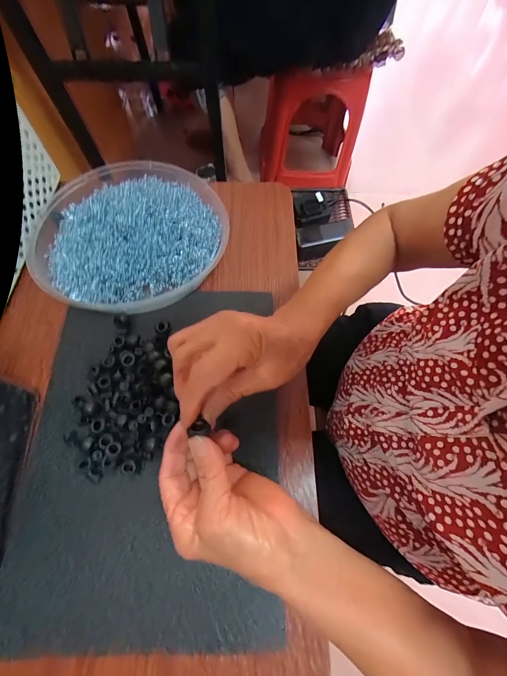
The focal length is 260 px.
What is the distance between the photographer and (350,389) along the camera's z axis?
351 millimetres

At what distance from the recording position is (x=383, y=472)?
294 millimetres

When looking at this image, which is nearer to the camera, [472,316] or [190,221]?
[472,316]

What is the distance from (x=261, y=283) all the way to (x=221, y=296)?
5.8cm

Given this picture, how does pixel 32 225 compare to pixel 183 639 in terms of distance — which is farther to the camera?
pixel 32 225

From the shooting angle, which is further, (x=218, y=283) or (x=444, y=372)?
(x=218, y=283)

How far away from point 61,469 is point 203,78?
90.0 cm

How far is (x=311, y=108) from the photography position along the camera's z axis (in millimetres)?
1038

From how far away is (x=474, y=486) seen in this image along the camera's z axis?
190 millimetres

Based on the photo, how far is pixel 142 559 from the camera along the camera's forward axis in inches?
9.43

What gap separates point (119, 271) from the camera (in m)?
0.315

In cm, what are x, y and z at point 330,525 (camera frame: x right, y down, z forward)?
(12.5, 30.3, 42.6)

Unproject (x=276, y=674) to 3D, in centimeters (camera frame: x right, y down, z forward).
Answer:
(1.9, 28.2, 22.1)

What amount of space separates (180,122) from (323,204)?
122.8 cm

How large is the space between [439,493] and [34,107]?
1071 mm

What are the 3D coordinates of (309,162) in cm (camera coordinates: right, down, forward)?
(27.9, -87.7, 131.4)

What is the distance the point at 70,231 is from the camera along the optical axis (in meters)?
0.318

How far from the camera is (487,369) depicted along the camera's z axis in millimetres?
199

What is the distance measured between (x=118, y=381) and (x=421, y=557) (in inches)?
14.83

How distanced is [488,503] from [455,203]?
9.22 inches

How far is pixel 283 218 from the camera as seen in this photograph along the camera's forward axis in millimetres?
382

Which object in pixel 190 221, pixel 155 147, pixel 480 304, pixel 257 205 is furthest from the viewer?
pixel 155 147

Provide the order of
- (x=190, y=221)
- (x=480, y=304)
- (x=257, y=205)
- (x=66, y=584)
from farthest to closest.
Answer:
(x=257, y=205) → (x=190, y=221) → (x=66, y=584) → (x=480, y=304)
